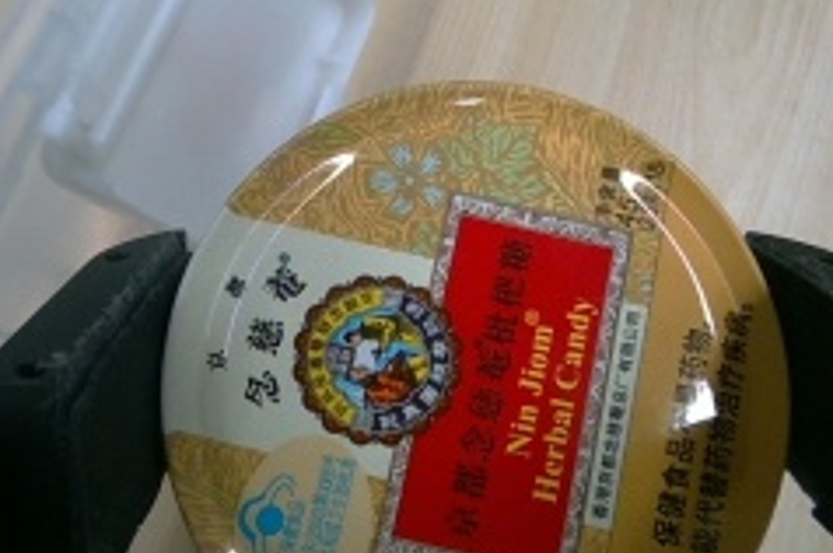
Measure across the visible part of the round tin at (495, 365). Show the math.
Physical size ≈ 6.5 cm
Endpoints: (166, 365), (782, 365)
Size in pixels = 782 - 166 = 616 px
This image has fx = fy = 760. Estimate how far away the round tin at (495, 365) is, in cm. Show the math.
Distance from the camera = focal length × physical size / size in pixels = 760 × 6.5 / 616 = 8.0 cm
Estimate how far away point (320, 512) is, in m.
0.078
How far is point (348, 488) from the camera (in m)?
0.078
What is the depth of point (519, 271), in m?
0.080
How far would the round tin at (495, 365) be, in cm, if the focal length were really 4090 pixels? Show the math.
Distance from the camera = focal length × physical size / size in pixels = 4090 × 6.5 / 616 = 43.2 cm
